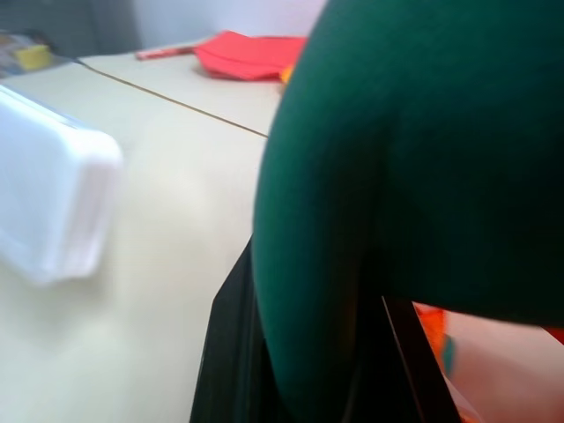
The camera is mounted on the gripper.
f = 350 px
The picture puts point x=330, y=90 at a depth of 5 cm.
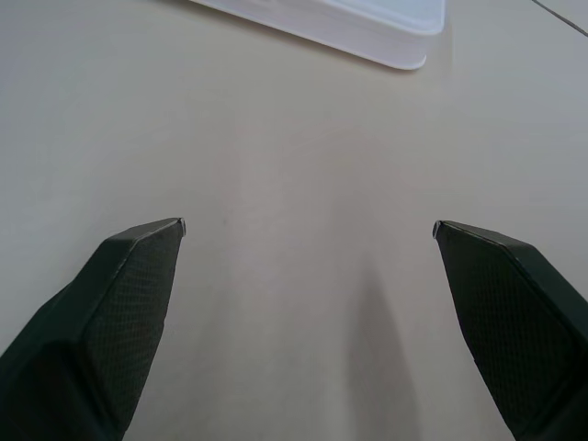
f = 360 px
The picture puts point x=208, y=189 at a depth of 13 cm.
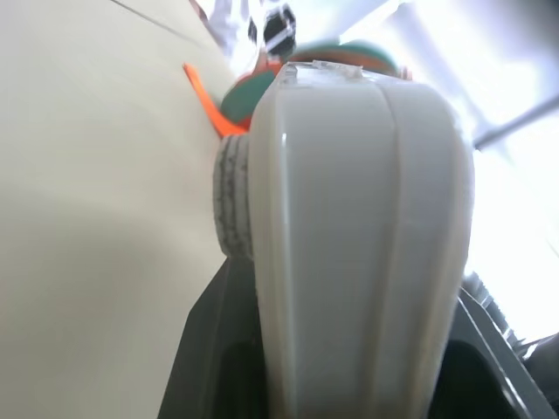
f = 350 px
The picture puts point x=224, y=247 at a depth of 6 cm.
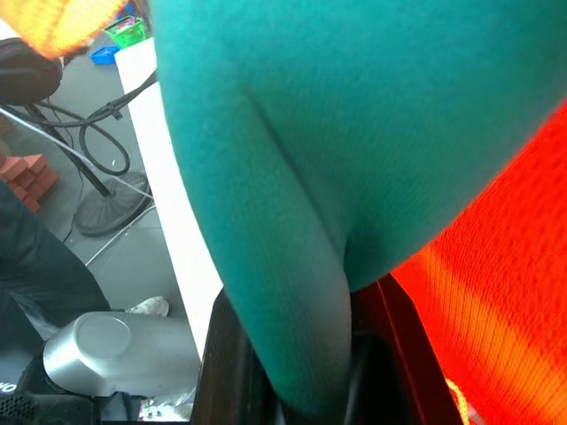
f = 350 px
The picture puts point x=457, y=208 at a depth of 6 cm.
